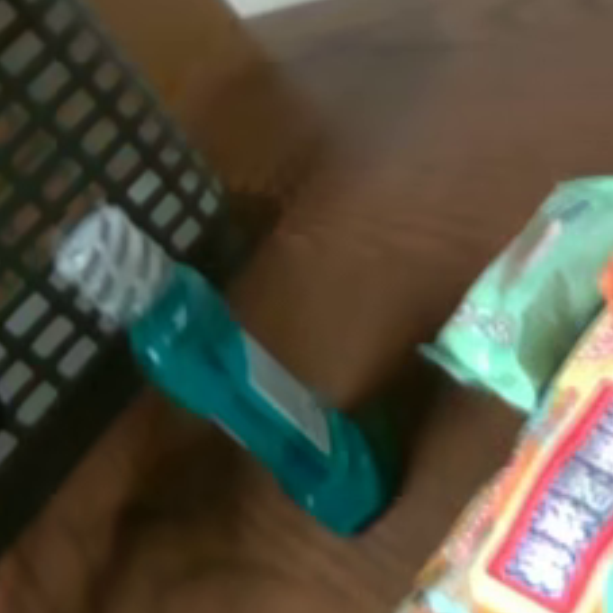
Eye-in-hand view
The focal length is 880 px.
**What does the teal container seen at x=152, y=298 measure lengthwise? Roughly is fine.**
0.17 m

